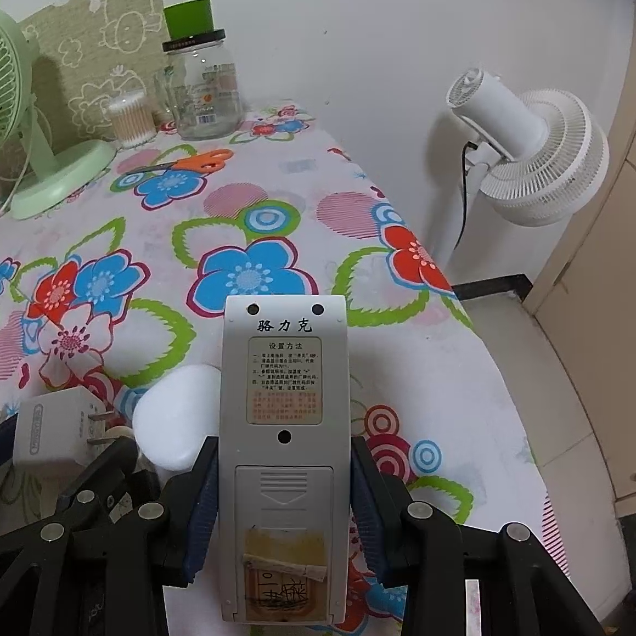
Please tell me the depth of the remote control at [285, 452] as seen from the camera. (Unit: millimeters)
106
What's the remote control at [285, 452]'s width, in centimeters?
4.3
